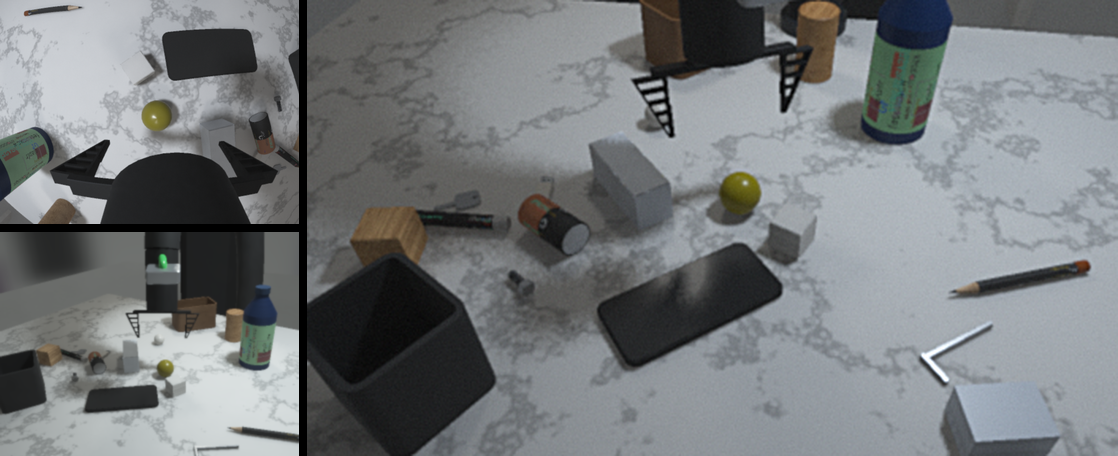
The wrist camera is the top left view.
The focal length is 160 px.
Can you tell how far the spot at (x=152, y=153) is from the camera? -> It's roughly 23.7 centimetres from the lens.
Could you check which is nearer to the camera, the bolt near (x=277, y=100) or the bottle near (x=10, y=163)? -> The bottle is in front.
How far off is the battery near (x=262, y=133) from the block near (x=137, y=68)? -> Somewhere around 20.0 centimetres.
